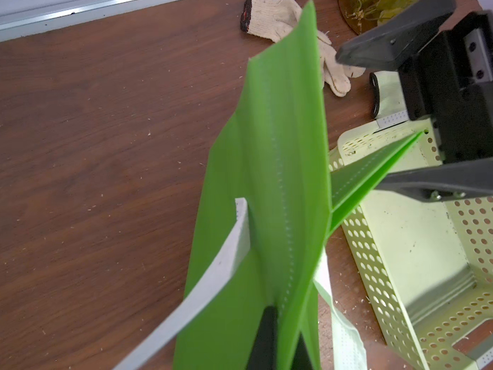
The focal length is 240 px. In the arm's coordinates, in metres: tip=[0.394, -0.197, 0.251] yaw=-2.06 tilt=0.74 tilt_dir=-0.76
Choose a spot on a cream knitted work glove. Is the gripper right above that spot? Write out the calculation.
Cream knitted work glove: pixel (285, 18)
Spot straight below the gripper: (231, 258)
Offset right in the picture ~ 0.073 m
Offset up in the picture ~ 0.347 m
Picture right, in the arm's axes = (cos(yaw), sin(yaw)) = (cos(-2.06), sin(-2.06)) = (-0.470, -0.883)
Picture up, in the arm's axes = (-sin(yaw), cos(yaw)) = (0.883, -0.470)
Move = offset right * picture right + offset up * picture up = 0.073 * (-0.470, -0.883) + 0.347 * (0.883, -0.470) = (0.272, -0.228) m
Goal = tip + move = (0.394, -0.197) + (0.272, -0.228) = (0.666, -0.425) m
Length of the move = sqrt(0.272**2 + (-0.228)**2) = 0.355 m
Lined up (within 0.02 m)? 0.355 >= 0.02, so no
